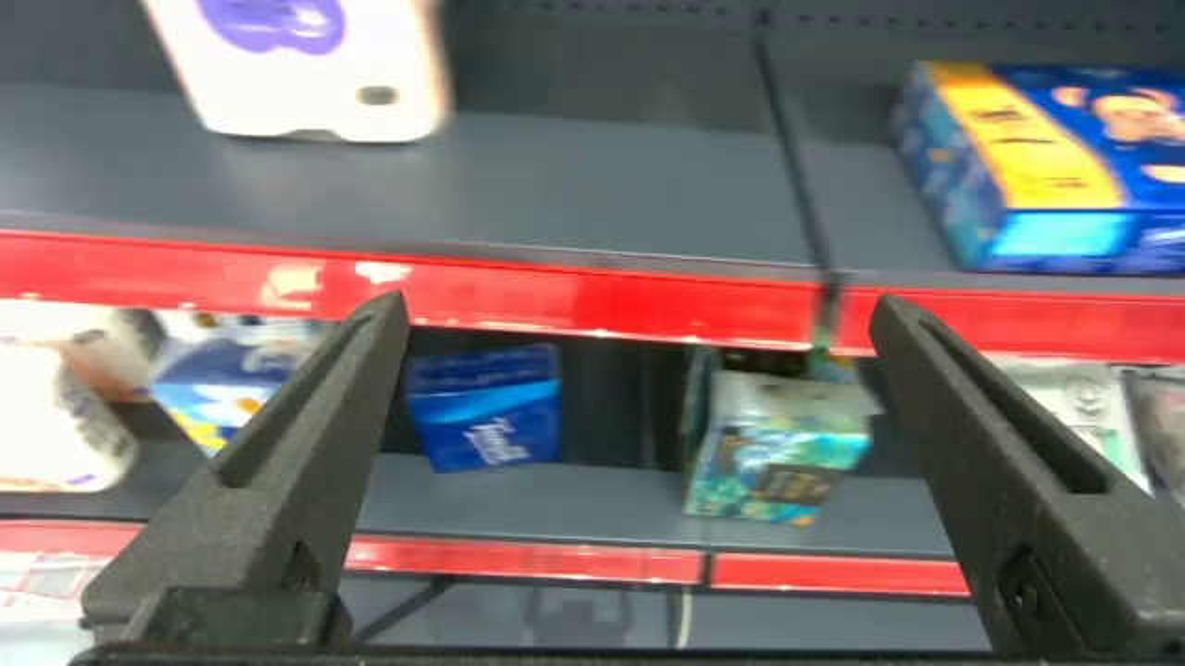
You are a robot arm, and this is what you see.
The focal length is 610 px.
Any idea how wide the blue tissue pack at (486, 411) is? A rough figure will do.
6in
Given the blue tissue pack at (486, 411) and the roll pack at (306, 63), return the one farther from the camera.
the blue tissue pack
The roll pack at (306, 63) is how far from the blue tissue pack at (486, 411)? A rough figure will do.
14in
